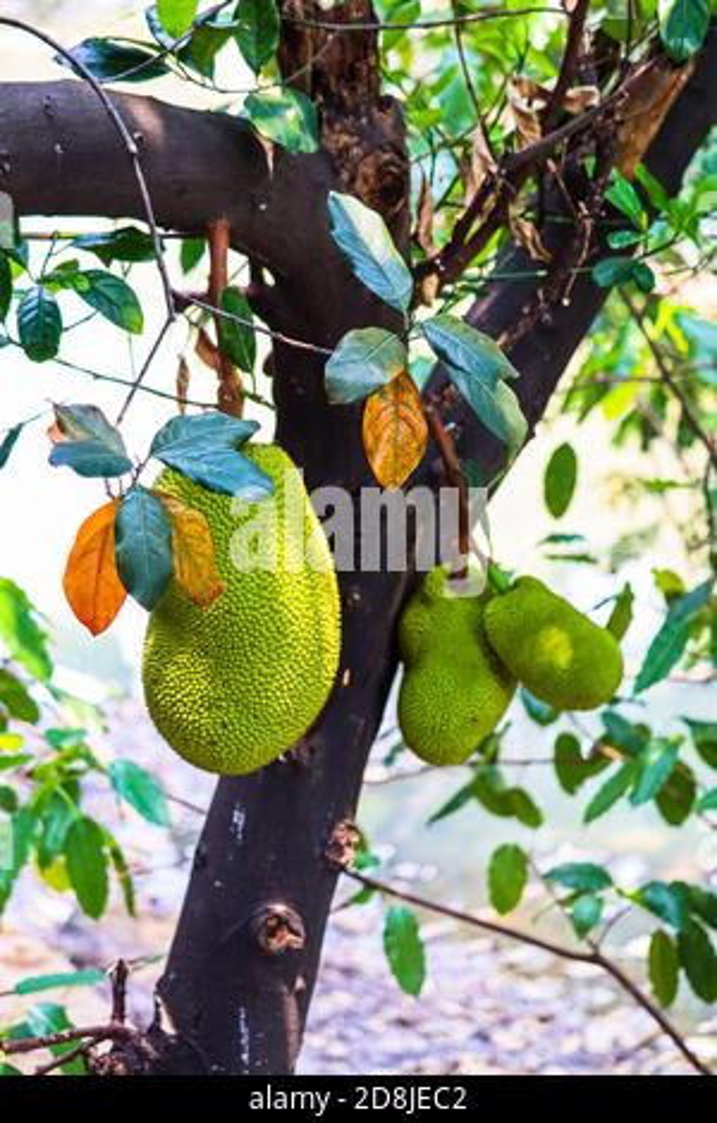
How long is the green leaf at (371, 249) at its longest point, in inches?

I'd put the green leaf at (371, 249) at 5.5 in.

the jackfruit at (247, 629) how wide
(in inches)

8.5 in

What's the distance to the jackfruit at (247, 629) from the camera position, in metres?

Somewhere near 2.891 m.

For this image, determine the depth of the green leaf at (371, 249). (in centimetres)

About 256.1 cm.

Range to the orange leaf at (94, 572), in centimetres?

Approximately 247.9 cm.

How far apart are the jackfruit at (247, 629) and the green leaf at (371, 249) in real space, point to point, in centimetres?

Estimated: 52.8 cm.

